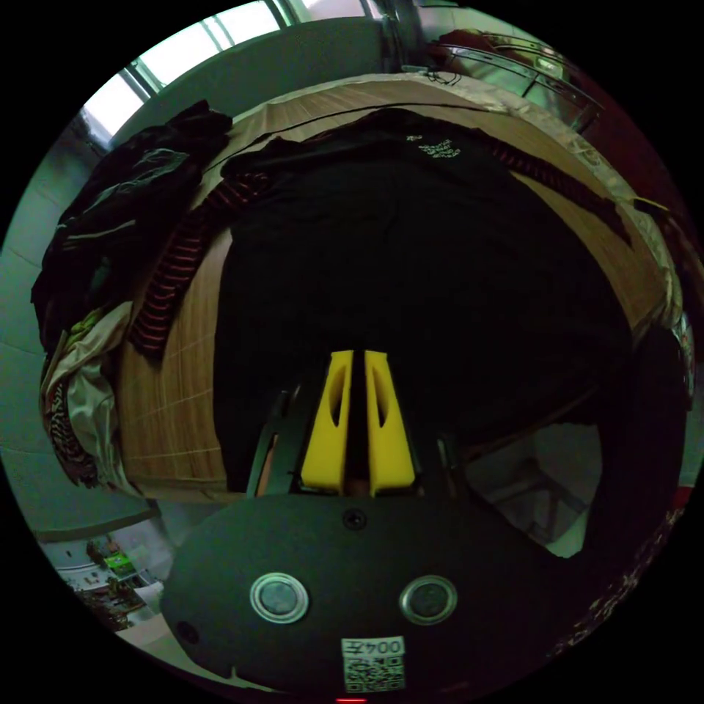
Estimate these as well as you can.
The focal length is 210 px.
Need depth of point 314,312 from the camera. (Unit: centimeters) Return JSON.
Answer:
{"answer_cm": 22.8}
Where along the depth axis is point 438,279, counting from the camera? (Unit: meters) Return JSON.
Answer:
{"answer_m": 0.215}
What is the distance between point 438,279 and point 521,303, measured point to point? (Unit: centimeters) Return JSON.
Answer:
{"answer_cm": 10.8}
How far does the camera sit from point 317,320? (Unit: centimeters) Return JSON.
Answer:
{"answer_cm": 22.6}
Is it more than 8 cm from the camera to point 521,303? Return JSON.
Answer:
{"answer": true}
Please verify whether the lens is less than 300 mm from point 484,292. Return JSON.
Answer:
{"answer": true}
